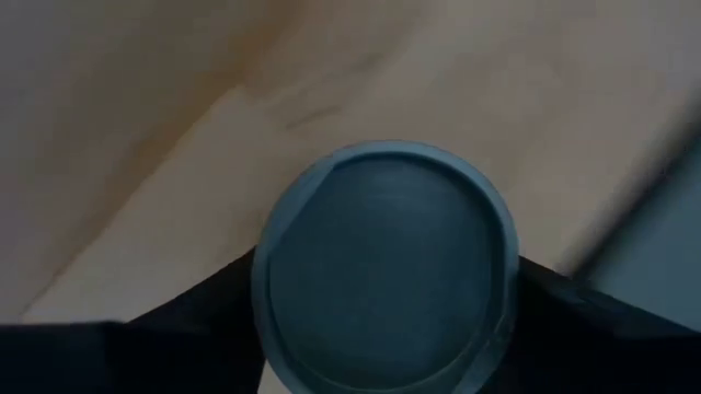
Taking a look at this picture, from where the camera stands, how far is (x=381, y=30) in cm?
18.5

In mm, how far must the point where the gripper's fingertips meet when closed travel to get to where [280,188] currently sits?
90

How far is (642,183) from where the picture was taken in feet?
0.708

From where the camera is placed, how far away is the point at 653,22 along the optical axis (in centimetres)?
20.9

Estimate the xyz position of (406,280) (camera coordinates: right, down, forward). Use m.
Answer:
(0.014, 0.020, 0.090)

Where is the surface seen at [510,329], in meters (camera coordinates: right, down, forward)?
(0.038, 0.031, 0.085)

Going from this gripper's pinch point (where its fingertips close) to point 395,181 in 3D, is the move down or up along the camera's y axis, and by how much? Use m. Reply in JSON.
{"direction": "up", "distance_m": 0.024}

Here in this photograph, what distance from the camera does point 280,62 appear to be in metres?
0.178

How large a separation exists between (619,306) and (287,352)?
0.231 feet

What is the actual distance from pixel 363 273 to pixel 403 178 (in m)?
0.026

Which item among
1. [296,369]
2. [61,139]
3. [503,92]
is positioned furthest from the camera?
[503,92]

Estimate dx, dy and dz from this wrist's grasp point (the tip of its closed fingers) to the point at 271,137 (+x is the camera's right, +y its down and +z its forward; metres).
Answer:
(-0.052, -0.051, 0.070)

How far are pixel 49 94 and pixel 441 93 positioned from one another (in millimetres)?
191

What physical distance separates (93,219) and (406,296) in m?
0.161

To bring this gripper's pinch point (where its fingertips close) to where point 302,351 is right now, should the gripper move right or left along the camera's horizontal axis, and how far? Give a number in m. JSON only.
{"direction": "left", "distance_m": 0.022}

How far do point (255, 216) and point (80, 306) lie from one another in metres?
0.095

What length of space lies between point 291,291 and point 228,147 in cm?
11.3

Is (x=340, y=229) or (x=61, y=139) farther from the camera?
(x=61, y=139)

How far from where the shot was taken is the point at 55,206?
16.6 centimetres

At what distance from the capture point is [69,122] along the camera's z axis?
0.541 ft

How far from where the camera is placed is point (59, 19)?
161 millimetres

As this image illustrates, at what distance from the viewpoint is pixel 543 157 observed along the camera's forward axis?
205 millimetres

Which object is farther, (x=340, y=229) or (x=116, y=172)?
(x=116, y=172)

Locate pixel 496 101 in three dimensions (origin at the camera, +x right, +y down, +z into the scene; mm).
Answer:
(80, -55, 197)

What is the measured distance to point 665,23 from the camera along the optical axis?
21.0 cm

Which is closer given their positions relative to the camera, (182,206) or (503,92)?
(182,206)

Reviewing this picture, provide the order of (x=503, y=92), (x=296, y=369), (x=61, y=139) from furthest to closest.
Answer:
1. (x=503, y=92)
2. (x=61, y=139)
3. (x=296, y=369)
